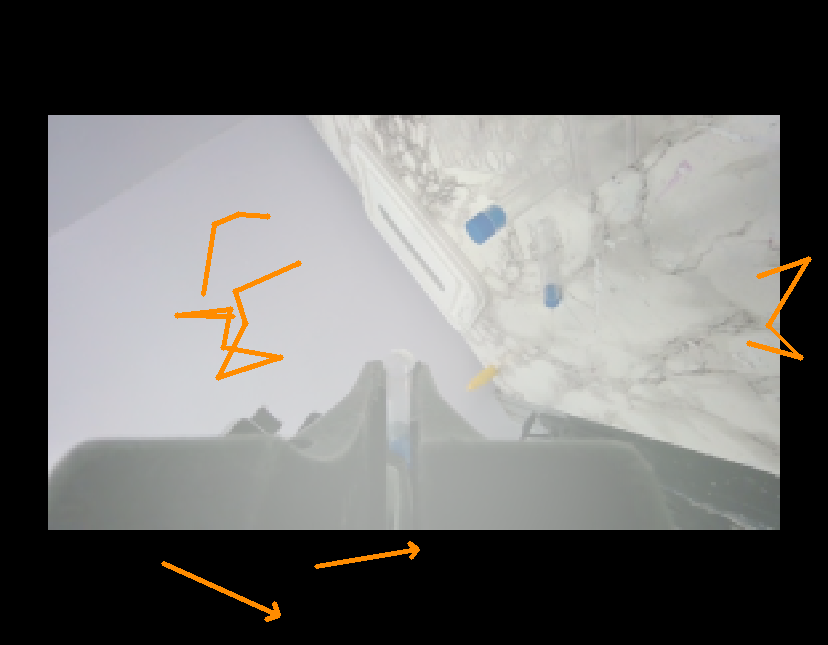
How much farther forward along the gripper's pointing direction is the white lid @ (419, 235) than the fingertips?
13.1 inches more.
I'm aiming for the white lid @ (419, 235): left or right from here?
Confirmed: right.
